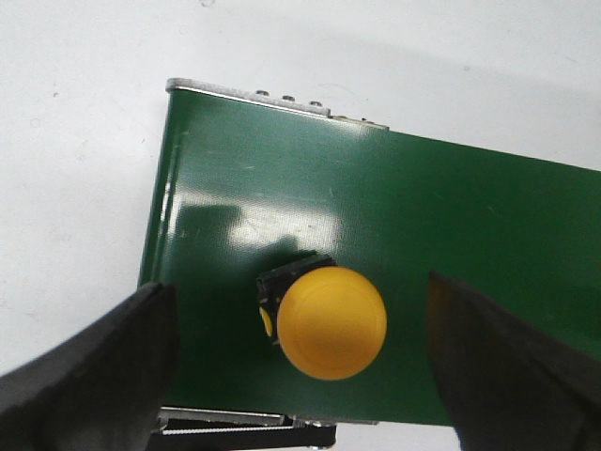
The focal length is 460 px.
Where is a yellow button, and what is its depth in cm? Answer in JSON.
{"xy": [332, 312], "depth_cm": 16.0}
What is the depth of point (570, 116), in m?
0.331
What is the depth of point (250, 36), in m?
0.291
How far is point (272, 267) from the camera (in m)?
0.228
